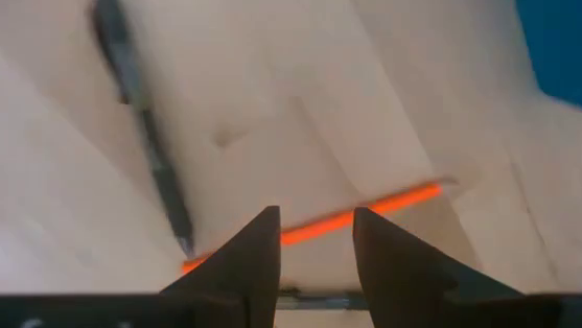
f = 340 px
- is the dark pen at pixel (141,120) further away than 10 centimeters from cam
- Yes.
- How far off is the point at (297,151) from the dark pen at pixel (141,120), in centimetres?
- 8.0 centimeters or so.
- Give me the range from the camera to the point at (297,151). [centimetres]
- It's 18.7 centimeters away.
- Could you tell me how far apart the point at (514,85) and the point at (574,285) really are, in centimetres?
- Around 18.7 centimeters.
